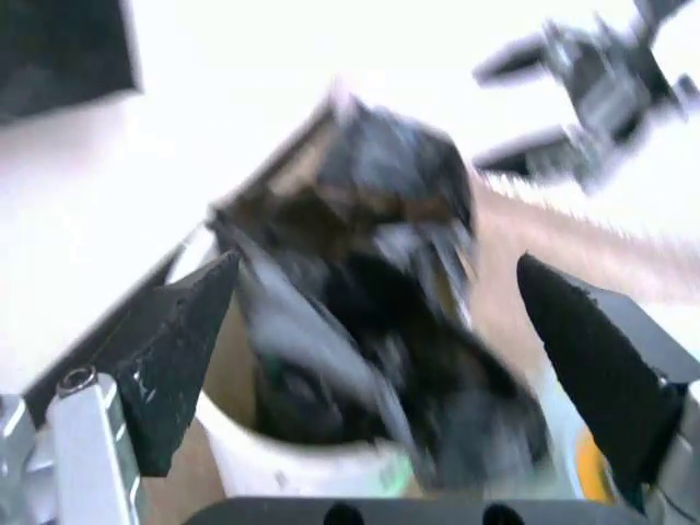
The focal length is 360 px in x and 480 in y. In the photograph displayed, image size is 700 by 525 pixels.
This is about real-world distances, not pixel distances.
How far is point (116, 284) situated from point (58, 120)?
0.205 metres

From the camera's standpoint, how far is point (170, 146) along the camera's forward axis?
583 millimetres

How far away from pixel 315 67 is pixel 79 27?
2.020 ft

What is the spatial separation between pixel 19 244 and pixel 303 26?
699mm

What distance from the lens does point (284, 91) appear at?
880mm

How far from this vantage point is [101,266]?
518 mm

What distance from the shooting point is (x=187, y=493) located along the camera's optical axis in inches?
17.88

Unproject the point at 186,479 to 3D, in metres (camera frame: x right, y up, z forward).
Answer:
(-0.211, -0.212, 0.464)

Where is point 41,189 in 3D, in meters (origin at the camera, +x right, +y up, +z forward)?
(-0.363, 0.067, 0.418)

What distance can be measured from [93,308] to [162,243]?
13.5 cm

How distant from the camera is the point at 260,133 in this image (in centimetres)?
82.4

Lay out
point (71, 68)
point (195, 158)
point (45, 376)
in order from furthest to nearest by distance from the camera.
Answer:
point (195, 158) → point (45, 376) → point (71, 68)

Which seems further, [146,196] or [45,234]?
[146,196]

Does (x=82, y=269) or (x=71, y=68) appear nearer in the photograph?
(x=71, y=68)

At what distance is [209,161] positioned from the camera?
0.683 m

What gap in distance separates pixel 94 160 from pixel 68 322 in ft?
0.566

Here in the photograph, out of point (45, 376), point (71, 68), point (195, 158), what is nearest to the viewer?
point (71, 68)

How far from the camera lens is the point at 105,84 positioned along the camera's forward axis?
42.1 cm

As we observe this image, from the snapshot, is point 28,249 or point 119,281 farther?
point 119,281

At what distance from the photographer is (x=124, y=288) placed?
56.5 cm

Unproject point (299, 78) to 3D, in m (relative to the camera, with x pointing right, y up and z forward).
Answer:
(-0.126, 0.365, 0.927)

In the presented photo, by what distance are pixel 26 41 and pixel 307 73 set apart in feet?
2.233

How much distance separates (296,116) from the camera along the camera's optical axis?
919 mm
